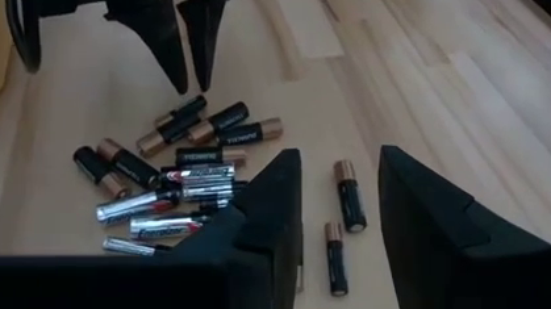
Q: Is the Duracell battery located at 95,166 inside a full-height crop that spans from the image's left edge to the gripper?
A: yes
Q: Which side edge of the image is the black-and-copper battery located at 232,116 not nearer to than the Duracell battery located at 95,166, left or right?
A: left
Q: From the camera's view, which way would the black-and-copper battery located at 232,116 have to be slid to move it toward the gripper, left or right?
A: right
